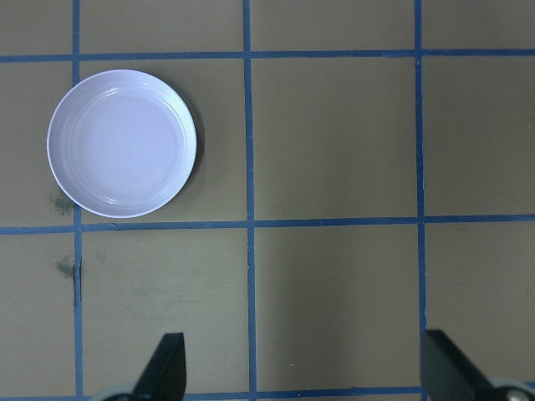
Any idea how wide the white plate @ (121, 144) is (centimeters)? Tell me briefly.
Probably around 19.7 cm.
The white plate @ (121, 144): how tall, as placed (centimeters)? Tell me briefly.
I'd say 2.3 cm.
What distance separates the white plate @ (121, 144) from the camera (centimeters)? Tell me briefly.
Close to 53.6 cm.
